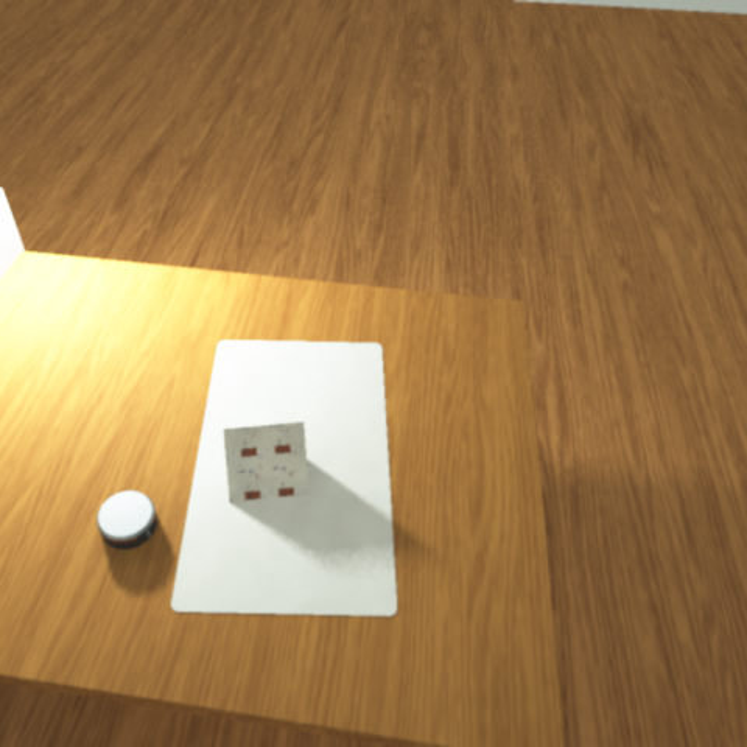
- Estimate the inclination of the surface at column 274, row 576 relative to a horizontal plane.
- Approx. 0°
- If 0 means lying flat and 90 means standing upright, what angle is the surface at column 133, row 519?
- Approx. 0°
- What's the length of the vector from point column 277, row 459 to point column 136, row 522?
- Approx. 23.0 cm
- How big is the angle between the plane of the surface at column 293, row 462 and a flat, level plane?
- Approx. 50°
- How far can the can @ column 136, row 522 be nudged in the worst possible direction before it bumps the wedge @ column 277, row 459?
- Approx. 11.0 cm
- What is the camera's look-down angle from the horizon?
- Approx. 46°
